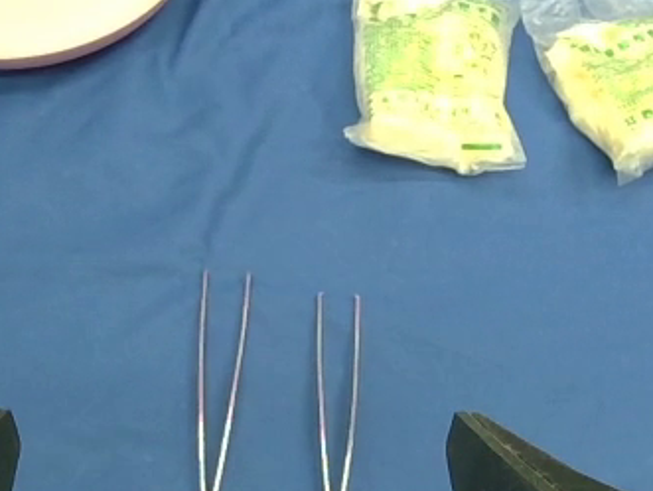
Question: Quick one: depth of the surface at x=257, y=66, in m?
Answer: About 0.412m.

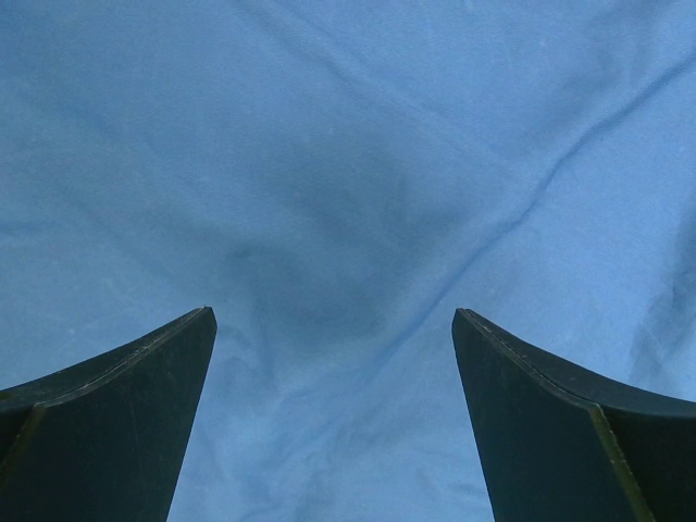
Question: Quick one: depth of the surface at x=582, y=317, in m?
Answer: About 0.212m.

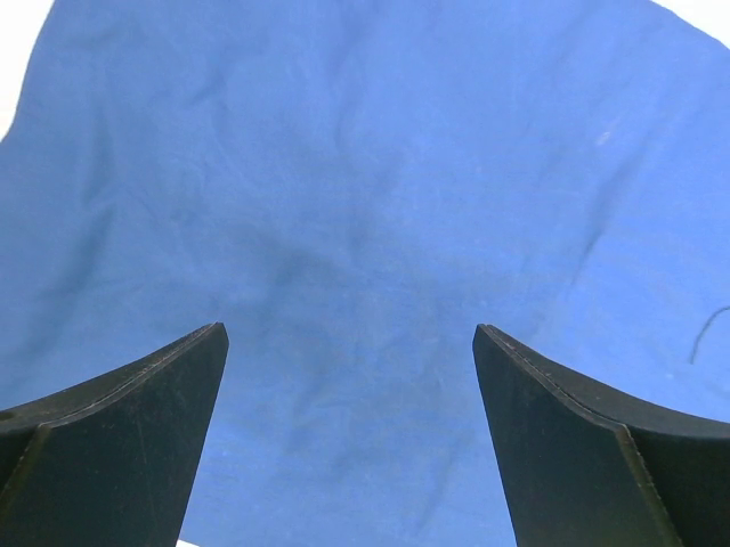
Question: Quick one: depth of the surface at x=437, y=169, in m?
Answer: About 0.242m.

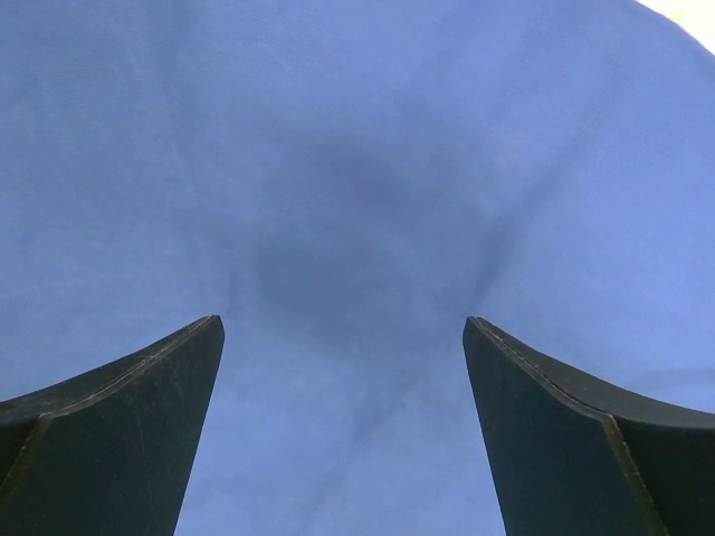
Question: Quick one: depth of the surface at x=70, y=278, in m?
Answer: About 0.213m.

